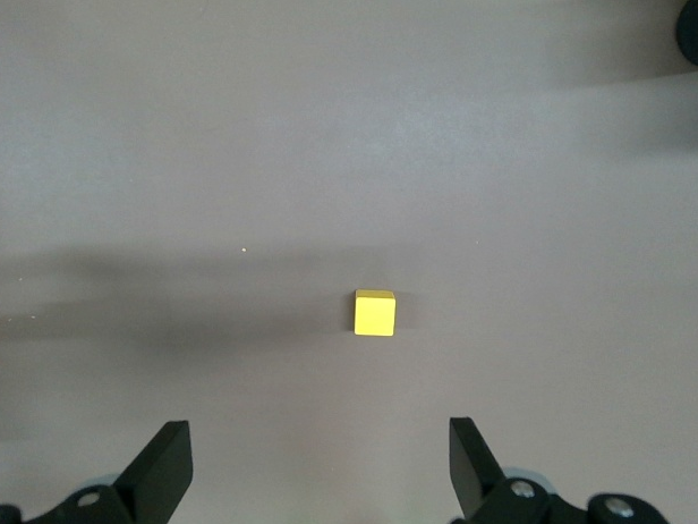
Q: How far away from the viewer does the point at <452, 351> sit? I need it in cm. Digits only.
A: 60.3
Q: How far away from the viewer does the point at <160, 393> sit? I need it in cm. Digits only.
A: 62.1
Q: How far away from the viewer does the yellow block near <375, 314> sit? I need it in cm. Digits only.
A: 54.7
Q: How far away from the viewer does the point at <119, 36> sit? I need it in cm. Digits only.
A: 53.9
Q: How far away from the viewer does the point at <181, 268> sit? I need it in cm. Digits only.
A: 58.9
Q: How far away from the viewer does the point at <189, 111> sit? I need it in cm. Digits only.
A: 55.4
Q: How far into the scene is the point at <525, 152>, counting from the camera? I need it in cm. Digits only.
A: 55.6
